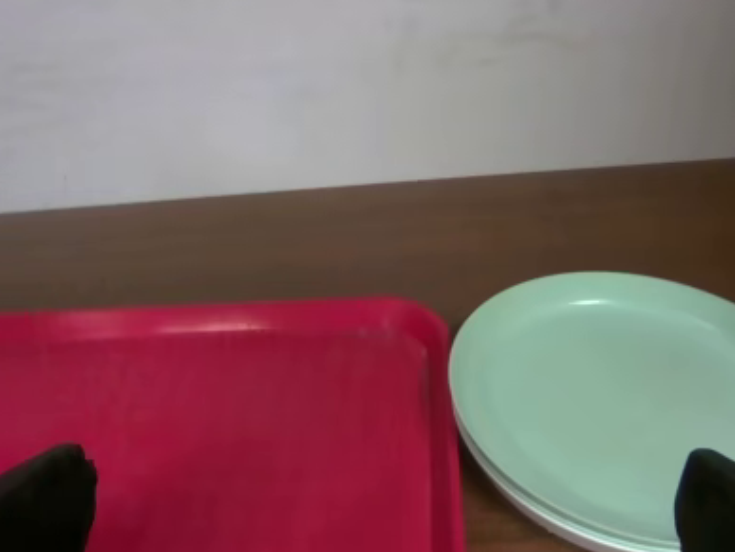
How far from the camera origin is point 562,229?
0.510m

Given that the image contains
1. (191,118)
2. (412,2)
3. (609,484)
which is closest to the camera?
(609,484)

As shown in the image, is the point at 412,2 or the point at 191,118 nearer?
the point at 412,2

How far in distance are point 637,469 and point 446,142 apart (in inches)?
15.49

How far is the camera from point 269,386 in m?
0.374

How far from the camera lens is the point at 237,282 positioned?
19.20 inches

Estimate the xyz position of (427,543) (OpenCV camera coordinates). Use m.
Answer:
(0.027, 0.118, 0.274)

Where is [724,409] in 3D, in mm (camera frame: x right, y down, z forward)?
(183, 68, 310)

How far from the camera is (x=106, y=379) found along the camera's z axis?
15.54 inches

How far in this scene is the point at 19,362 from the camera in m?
0.418

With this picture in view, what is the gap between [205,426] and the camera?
1.145 ft

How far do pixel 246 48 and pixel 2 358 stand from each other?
331 mm

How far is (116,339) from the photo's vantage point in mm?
430

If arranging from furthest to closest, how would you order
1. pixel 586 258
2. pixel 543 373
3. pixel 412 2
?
pixel 412 2, pixel 586 258, pixel 543 373

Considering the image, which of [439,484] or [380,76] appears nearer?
[439,484]

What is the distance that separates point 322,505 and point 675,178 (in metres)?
0.466

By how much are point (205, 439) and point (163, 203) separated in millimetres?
364

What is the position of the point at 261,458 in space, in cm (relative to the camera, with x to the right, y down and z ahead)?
(-5.5, 9.5, 32.6)

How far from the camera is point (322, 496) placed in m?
0.301

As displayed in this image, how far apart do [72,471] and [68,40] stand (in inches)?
23.01

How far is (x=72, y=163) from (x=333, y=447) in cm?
46.4

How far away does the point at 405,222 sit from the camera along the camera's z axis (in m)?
0.548
